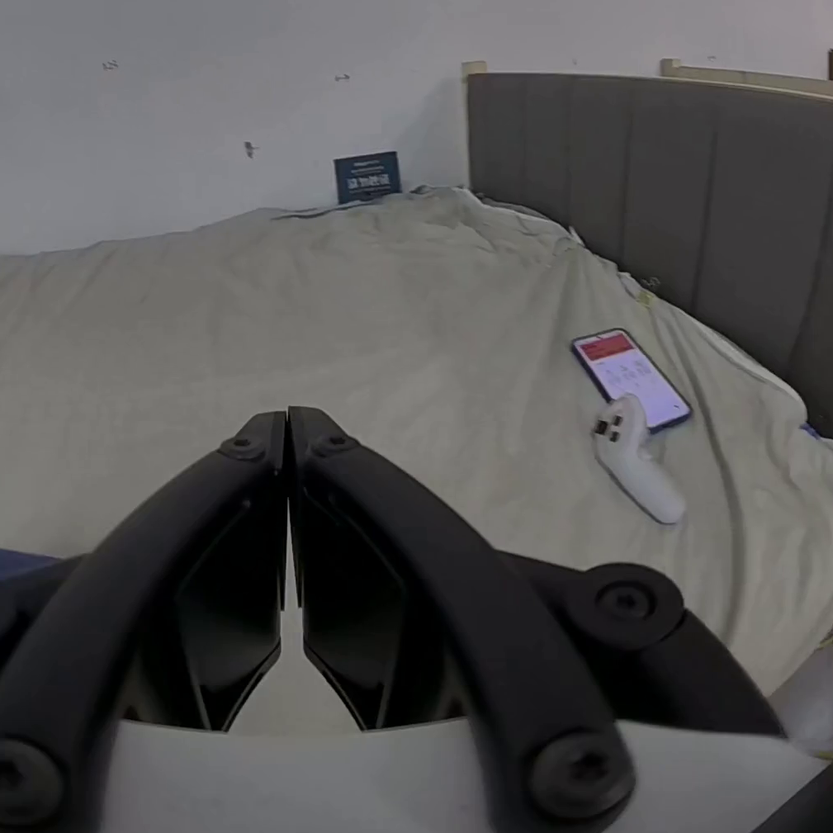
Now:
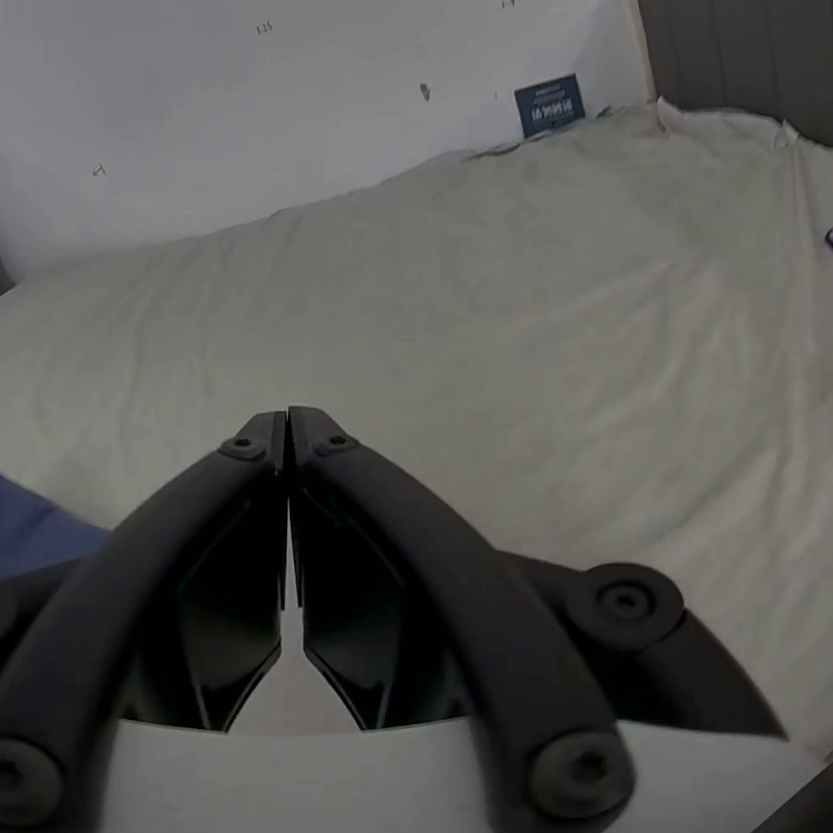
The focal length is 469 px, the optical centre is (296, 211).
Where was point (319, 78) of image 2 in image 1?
[153, 123]
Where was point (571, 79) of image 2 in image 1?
[391, 156]
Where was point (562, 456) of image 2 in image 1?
hidden
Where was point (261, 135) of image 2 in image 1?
[92, 168]
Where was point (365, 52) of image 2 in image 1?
[199, 104]
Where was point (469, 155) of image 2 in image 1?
[279, 214]
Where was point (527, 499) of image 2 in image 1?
hidden
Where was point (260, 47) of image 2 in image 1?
[103, 84]
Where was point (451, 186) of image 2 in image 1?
[250, 244]
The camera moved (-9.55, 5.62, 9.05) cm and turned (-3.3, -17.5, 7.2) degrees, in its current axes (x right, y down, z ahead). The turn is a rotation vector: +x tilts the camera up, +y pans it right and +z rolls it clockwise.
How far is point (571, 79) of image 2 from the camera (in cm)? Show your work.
Same point in image 1: (391, 156)
Lens distortion: too large to triangulate
Depth: about 103.5 cm
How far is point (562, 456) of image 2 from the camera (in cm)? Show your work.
Same point in image 1: hidden, so can't triangulate
Depth: about 28.3 cm
